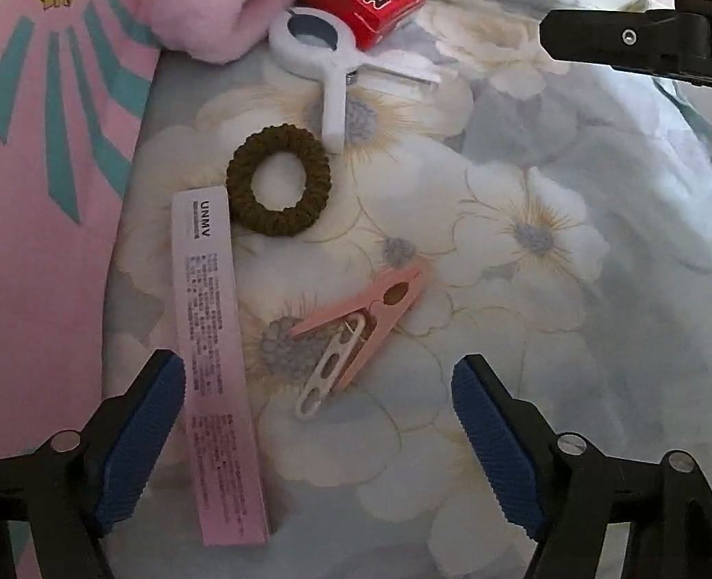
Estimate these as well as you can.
Does the camera see the surface at (548, 176) at a greater distance than the surface at (402, 414)? (Y/N) Y.
Please tell me the depth of the pink clothespin at (367, 319) as seen from the camera. Roughly is fine. 0.15 metres.
Depth difference? the long pink box at (216, 350) vs. the surface at (590, 447). Roughly is fine. 0.05 metres.
Report the depth value at the cloth at (524, 240). Roughly is fine. 0.16 metres.
Tell me the distance from the viewpoint to the white clip at (326, 62). Roughly is fine. 0.17 metres.
Work out how far the surface at (301, 338) is from the camera's viewpoint. Roughly is fine. 0.14 metres.
